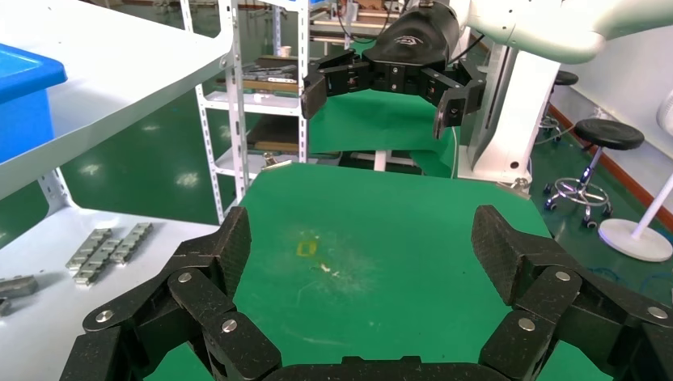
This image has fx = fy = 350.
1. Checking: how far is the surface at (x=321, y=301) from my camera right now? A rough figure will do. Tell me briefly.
The depth is 51 centimeters.
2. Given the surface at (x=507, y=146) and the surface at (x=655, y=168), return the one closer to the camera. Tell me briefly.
The surface at (x=507, y=146) is in front.
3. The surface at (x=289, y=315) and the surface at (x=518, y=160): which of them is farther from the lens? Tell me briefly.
The surface at (x=518, y=160), I'd say.
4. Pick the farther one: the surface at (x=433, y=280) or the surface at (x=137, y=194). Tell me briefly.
The surface at (x=137, y=194) is the more distant one.
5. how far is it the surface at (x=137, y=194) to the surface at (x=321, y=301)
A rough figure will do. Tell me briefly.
Just about 204 centimeters.
